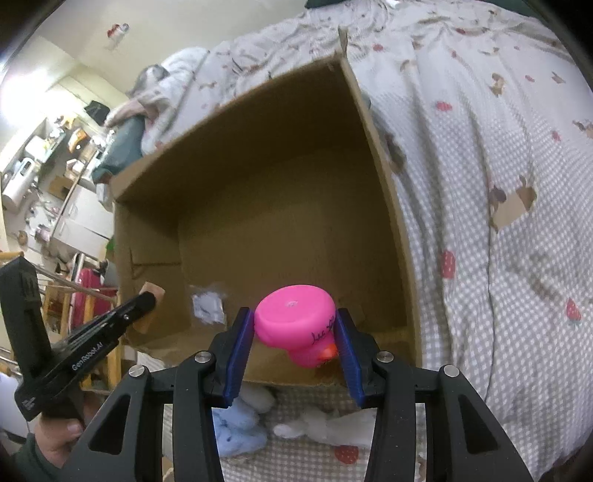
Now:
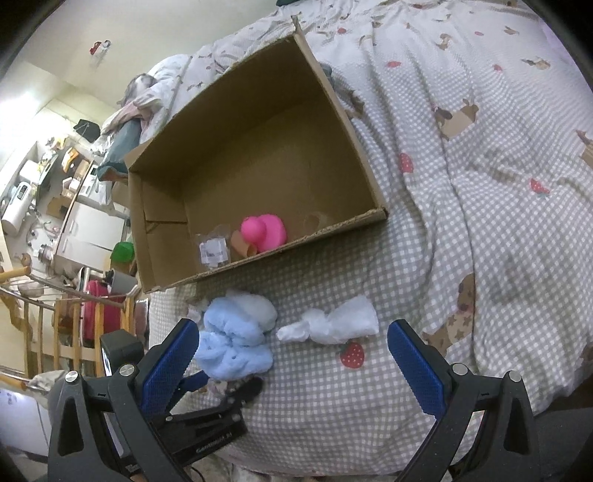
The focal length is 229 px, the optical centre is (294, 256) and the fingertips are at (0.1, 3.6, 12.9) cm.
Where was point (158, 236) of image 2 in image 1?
[146, 283]
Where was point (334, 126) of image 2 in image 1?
[369, 190]
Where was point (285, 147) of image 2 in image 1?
[306, 203]
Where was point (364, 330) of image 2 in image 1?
[362, 444]
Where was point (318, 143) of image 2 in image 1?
[347, 208]
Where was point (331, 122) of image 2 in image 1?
[366, 183]
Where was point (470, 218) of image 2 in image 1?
[498, 347]
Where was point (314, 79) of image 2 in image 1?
[359, 121]
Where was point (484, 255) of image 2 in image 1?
[500, 388]
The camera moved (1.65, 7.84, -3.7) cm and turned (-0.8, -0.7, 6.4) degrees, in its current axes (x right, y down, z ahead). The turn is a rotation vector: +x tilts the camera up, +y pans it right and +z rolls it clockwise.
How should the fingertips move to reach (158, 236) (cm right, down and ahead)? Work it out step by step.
Match in image 1: (146, 283)
Lens distortion: too large to triangulate
Depth ~ 28.4 cm
Right of the camera ~ -19.6 cm
Down from the camera ~ -2.9 cm
Offset = (right, down, depth) - fingertips = (-19.6, -2.9, 28.4) - (0.1, 3.6, 12.9) = (-19.7, -6.5, 15.5) cm
Would closing now pinch that exact spot? no
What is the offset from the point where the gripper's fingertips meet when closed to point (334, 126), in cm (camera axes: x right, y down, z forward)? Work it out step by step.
Match in image 1: (369, 190)
Lens distortion: too large to triangulate
Depth ~ 22.6 cm
Right of the camera ~ 4.5 cm
Down from the camera ~ -14.7 cm
Offset = (right, down, depth) - fingertips = (4.5, -14.7, 22.6) - (0.1, 3.6, 12.9) = (4.4, -18.3, 9.7) cm
Would closing now pinch that exact spot? no
